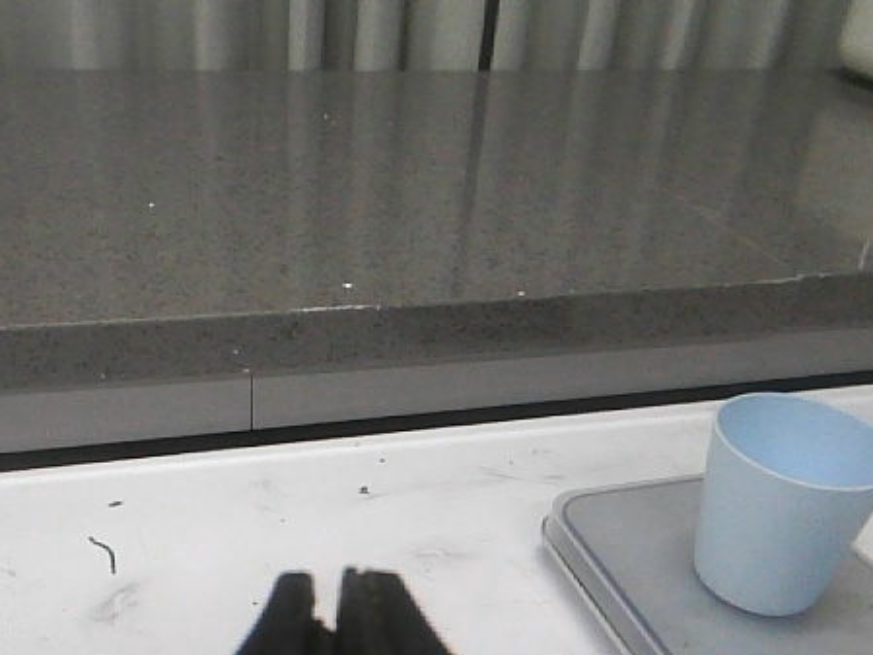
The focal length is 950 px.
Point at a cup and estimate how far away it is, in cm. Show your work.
Location: (784, 506)
Endpoints: (749, 611), (819, 402)
Size in pixels = sqrt((819 - 749)^2 + (611 - 402)^2) = 220 px
True size: about 10.1 cm
Depth = focal length * true size / size in pixels = 950 * 10.1 / 220 = 43.6 cm
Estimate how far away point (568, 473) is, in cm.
60.1
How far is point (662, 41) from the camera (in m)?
1.23
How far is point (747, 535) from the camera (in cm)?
41.8
